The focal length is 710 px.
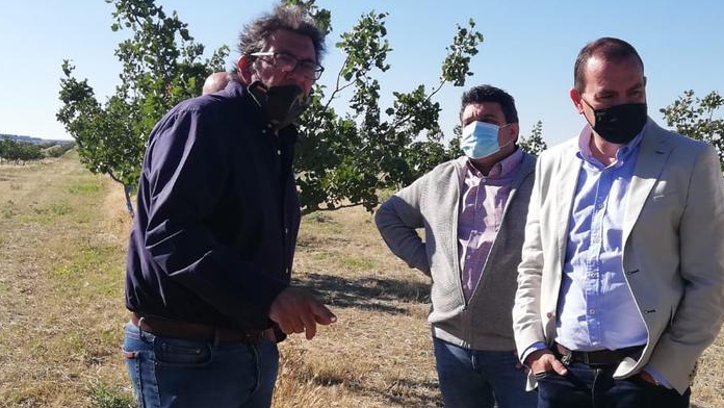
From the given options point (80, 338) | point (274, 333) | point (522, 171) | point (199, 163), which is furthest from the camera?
point (80, 338)

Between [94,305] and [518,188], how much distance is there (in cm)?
788

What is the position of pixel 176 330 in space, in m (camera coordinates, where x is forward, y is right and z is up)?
(2.26, -0.57, -0.40)

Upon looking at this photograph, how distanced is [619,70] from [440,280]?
4.48 feet

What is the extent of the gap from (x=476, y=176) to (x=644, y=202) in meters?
1.18

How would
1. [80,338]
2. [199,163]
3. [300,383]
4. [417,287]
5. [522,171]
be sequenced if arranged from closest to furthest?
[199,163] < [522,171] < [300,383] < [80,338] < [417,287]

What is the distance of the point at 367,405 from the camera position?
5721mm

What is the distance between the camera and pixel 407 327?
895cm

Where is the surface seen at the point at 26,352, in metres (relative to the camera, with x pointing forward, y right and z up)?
(7.25, -3.29, -1.46)

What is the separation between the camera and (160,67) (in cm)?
696

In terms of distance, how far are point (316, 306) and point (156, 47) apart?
17.8ft

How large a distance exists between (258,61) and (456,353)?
157cm

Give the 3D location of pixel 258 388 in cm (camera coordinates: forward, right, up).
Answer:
(243, -35, -63)

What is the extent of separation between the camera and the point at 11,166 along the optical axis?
73907 millimetres

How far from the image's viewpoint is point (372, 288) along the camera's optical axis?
38.8 feet

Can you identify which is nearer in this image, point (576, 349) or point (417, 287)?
point (576, 349)

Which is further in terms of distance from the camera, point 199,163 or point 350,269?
point 350,269

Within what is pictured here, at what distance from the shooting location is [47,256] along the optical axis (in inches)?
559

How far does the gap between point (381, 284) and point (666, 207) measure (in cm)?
1019

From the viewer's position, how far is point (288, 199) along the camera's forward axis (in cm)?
269

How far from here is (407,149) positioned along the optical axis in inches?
281

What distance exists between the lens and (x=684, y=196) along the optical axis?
7.30 ft
